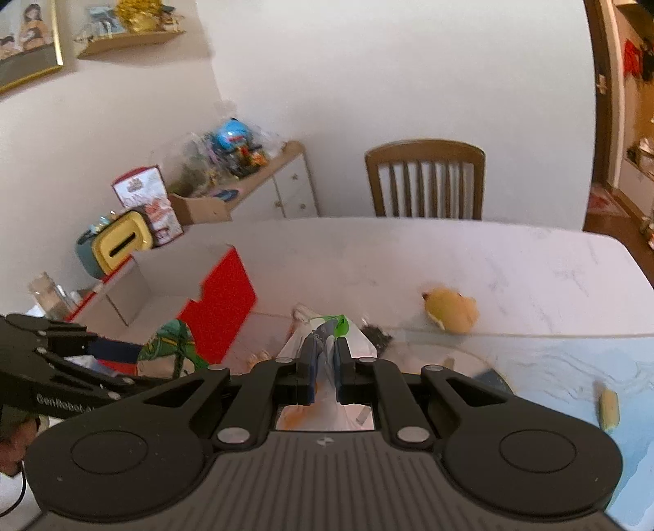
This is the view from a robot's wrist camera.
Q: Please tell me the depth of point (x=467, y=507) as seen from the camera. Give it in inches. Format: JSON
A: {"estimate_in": 1.4}
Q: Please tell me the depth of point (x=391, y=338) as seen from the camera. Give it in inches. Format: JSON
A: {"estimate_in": 15.0}
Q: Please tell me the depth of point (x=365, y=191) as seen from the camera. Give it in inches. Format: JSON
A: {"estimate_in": 51.3}
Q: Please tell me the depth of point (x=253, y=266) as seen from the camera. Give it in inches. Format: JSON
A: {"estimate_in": 23.3}
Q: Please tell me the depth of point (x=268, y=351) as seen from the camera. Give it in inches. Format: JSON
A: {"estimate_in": 16.0}
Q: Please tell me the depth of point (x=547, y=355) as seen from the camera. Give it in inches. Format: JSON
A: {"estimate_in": 11.7}
